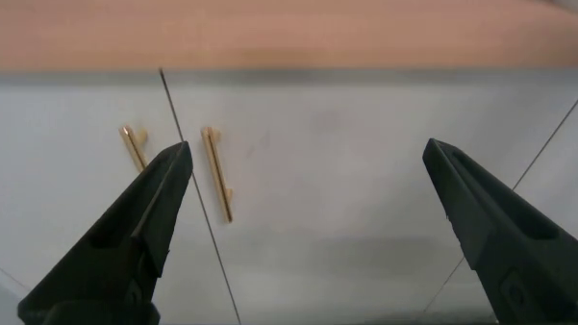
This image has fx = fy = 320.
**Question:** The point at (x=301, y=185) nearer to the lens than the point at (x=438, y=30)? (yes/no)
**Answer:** no

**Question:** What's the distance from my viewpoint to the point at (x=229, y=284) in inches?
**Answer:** roughly 23.9 in

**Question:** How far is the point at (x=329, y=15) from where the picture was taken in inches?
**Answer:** roughly 11.8 in

